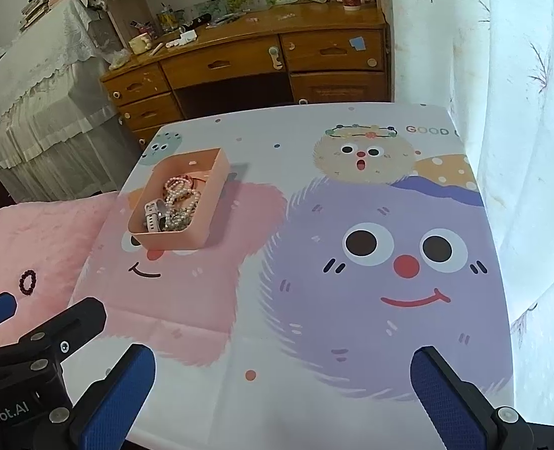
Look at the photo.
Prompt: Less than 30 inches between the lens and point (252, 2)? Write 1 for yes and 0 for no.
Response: 0

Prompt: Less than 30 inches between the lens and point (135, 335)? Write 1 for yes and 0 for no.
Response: 1

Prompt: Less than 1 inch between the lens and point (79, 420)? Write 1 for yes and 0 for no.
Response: 0

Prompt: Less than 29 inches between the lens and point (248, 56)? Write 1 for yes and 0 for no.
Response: 0

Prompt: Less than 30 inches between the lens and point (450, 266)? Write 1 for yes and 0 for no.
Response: 1

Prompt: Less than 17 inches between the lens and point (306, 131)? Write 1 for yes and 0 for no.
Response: 0

